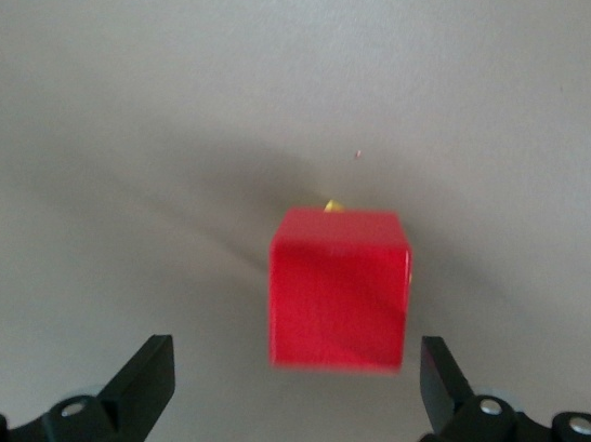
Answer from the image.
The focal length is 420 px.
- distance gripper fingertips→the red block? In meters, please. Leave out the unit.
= 0.035
